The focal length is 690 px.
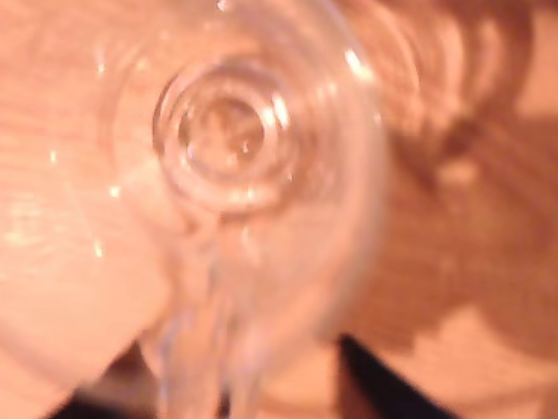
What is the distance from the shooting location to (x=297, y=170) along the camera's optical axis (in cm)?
19.7

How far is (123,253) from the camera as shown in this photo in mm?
205

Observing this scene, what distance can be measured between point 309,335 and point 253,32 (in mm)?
90

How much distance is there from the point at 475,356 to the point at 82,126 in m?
0.13

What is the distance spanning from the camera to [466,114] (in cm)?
19.3

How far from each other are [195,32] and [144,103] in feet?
0.08

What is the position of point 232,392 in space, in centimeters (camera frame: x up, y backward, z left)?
(-5.6, -21.1, 1.4)

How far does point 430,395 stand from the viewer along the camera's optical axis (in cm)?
20.6

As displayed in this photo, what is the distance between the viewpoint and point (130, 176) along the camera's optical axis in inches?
7.92

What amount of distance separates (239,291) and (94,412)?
109mm

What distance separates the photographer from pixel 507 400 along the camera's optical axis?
8.07 inches

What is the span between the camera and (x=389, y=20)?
19.1cm

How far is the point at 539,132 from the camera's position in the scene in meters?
0.19

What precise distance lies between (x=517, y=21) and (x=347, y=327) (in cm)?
9.7

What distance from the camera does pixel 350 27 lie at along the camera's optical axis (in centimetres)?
19.1

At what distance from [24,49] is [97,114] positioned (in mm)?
28

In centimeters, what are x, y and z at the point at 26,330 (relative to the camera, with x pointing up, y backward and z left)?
(-3.8, -21.0, 7.9)

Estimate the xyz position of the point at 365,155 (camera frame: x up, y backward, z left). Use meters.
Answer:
(0.015, -0.196, -0.024)
